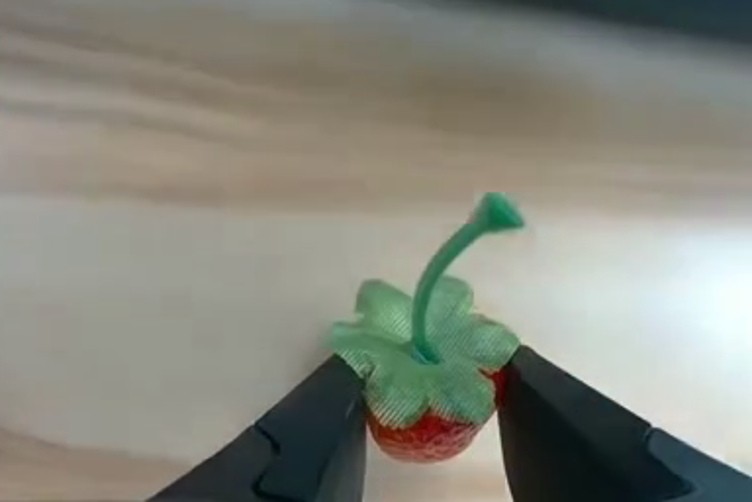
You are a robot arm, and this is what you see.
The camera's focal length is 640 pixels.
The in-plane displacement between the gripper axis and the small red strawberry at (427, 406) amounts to 3 mm left and 0 mm down.
